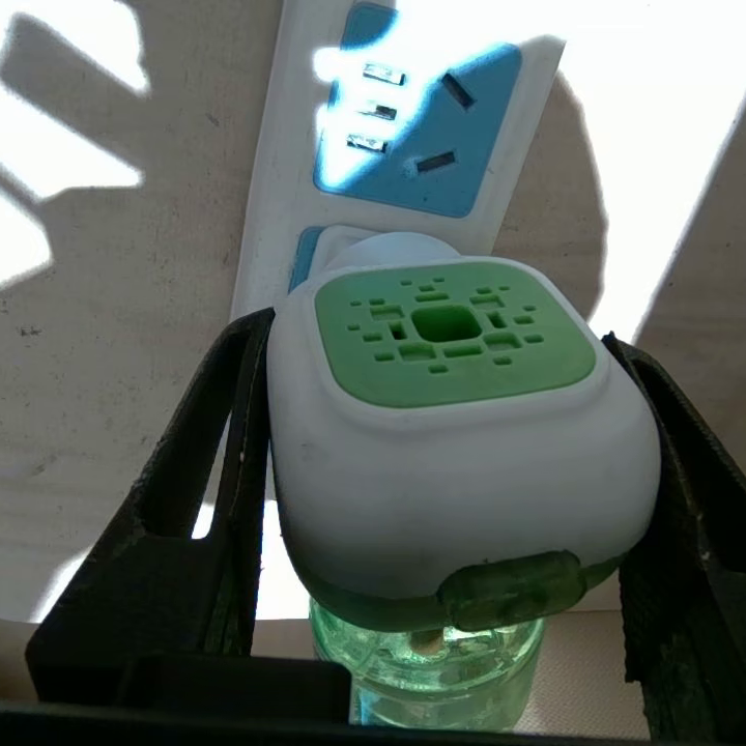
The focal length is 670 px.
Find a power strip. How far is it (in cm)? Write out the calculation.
Pixel: (295, 154)
Opposite edges: (258, 143), (514, 188)
Apparent size = √((514 − 258)² + (188 − 143)²) = 260 px
Actual size ≈ 6.5 cm
Depth = focal length × actual size ÷ apparent size = 670 × 6.5 ÷ 260 = 16.8 cm
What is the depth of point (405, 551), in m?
0.080
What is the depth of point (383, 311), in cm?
10.0
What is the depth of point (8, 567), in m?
0.217
